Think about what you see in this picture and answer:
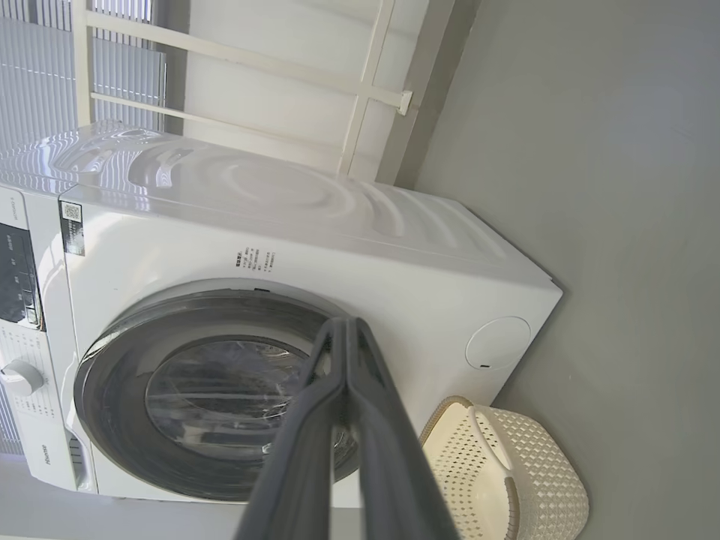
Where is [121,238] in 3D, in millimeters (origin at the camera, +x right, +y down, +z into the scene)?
(-254, -34, 372)

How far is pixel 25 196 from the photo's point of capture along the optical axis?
33.8 cm

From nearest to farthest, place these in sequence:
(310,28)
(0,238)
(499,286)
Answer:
(0,238) → (499,286) → (310,28)

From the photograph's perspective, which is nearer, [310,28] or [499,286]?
[499,286]

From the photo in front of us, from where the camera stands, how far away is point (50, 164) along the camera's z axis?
398mm

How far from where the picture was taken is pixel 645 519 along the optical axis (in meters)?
0.39

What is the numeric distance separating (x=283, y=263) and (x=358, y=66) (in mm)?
909

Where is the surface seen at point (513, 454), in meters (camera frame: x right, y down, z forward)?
(0.170, 0.205, 0.416)

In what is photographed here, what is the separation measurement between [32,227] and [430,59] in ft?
3.49

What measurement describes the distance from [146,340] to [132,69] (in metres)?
0.97

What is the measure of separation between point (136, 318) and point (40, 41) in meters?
1.12

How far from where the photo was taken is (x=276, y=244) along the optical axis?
16.13 inches

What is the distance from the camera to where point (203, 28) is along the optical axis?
98.0 centimetres

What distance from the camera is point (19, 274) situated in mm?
373

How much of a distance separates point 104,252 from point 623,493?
0.63 meters

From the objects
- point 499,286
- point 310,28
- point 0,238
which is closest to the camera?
point 0,238

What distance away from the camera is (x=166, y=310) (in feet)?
1.23

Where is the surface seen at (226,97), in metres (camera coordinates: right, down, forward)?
(-0.397, -0.518, 1.064)

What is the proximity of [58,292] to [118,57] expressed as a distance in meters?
0.92

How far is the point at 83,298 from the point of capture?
392mm

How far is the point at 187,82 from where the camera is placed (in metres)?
1.03

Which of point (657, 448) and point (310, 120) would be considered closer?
point (657, 448)

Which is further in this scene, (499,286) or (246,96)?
(246,96)
